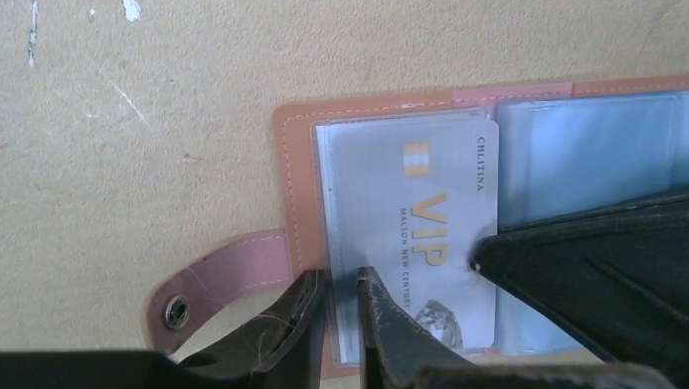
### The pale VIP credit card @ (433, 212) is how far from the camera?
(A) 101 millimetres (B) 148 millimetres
B

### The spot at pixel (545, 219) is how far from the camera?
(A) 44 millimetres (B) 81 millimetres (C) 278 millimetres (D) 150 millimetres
D

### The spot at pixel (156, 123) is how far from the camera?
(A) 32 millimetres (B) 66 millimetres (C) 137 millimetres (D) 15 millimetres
C

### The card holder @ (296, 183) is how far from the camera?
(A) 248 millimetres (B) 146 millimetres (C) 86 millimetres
B

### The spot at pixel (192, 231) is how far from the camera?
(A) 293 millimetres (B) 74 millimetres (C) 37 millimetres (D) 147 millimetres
D

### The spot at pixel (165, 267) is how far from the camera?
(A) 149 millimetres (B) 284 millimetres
A

